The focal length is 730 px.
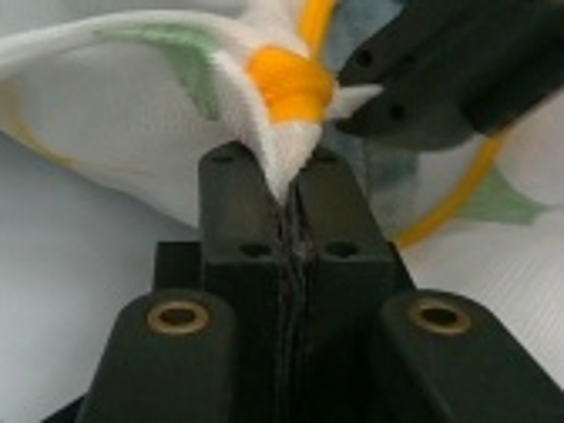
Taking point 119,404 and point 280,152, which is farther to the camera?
point 280,152

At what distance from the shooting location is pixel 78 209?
8.98 inches

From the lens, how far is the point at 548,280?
0.746ft

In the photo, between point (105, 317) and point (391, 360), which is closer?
point (391, 360)

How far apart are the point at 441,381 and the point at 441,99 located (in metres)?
0.068

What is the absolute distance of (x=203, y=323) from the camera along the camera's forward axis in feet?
0.242

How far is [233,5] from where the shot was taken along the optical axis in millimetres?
118

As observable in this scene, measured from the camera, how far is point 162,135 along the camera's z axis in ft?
0.460

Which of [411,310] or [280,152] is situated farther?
[280,152]

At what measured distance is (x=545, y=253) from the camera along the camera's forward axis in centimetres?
23.3

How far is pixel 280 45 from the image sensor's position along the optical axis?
11.1 centimetres

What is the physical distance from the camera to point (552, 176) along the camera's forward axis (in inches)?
9.82

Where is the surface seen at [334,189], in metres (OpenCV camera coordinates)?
(0.007, -0.003, 0.099)

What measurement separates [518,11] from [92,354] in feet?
0.472

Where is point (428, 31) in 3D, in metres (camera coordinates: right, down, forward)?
(0.025, -0.031, 0.128)

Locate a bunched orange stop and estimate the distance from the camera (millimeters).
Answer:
[290, 85], 106 millimeters

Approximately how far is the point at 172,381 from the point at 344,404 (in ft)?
0.093
